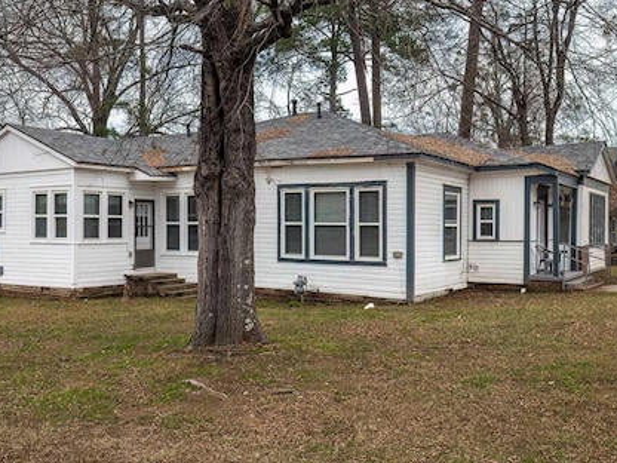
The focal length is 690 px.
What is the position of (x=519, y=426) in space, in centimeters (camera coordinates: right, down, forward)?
(165, 152, 549)

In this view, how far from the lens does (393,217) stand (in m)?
13.8

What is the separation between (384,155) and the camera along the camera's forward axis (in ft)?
44.2

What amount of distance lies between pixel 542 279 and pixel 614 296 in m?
1.59

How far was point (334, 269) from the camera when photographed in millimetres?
14424

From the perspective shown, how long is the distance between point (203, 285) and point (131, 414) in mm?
2532

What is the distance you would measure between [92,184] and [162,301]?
3.29 m

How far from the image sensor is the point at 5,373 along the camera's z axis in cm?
757

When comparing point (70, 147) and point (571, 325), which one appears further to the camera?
point (70, 147)

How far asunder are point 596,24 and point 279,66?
1624cm

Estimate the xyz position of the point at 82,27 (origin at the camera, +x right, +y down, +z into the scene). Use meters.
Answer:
(-2.63, -2.37, 7.87)

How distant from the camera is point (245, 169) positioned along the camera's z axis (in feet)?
27.1

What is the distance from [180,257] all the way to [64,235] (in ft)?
9.13

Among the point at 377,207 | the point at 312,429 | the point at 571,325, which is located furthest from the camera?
the point at 377,207

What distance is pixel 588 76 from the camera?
20.8 feet

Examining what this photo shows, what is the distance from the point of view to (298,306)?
13824 millimetres

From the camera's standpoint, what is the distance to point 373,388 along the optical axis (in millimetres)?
6755

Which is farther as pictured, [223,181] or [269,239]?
[269,239]

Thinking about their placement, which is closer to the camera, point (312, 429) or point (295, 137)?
point (312, 429)

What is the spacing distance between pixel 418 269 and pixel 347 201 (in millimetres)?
2000

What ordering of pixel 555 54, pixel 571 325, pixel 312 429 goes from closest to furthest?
pixel 312 429
pixel 555 54
pixel 571 325

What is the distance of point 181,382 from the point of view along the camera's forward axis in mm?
6899

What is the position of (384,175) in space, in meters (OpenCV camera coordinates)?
(1.53, -1.12, 13.89)
